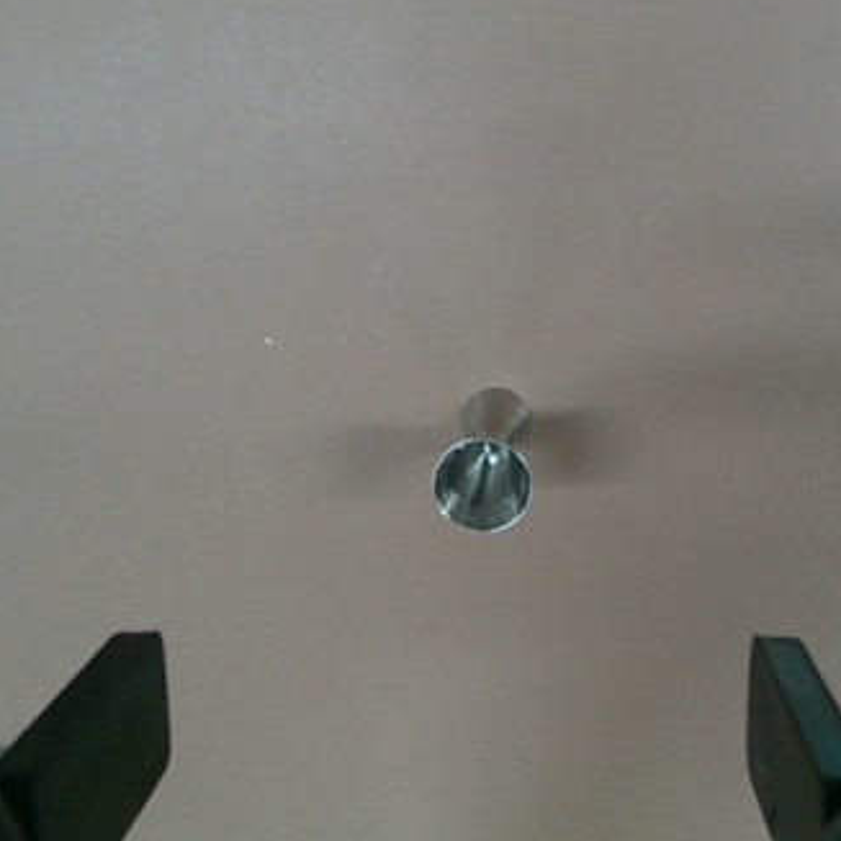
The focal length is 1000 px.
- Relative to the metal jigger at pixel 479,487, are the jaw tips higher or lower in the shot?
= Lower
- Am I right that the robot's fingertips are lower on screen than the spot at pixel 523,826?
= Nope
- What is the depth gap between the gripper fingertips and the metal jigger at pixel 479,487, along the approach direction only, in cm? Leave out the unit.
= 31.5
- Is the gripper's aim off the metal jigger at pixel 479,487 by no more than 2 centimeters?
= Nope
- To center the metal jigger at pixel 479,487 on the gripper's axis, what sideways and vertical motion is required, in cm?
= 1.0 left, 4.6 down
